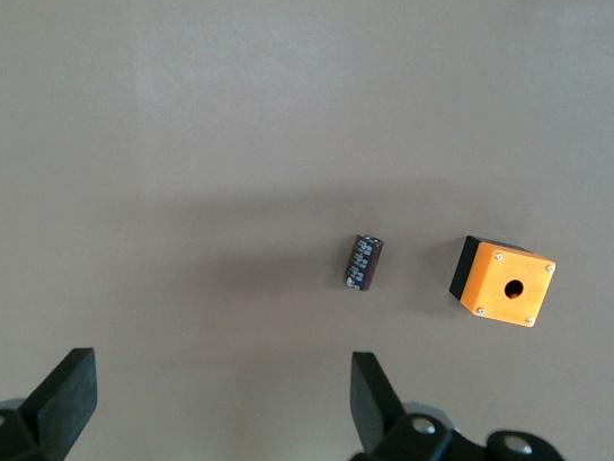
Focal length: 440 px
the small dark chip seen at (367,247) horizontal side vs hand = Right.
the small dark chip seen at (367,247) ahead of fingertips along the approach axis = 33.7cm.
